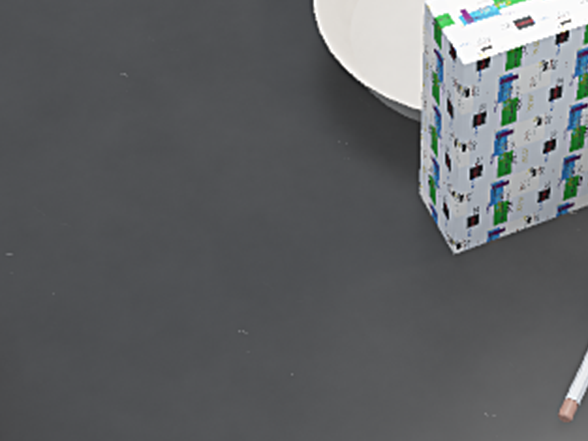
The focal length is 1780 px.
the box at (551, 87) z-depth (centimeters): 114
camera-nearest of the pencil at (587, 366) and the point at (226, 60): pencil at (587, 366)
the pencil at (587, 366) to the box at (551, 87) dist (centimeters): 19
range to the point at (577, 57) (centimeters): 113
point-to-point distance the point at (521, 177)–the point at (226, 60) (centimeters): 28
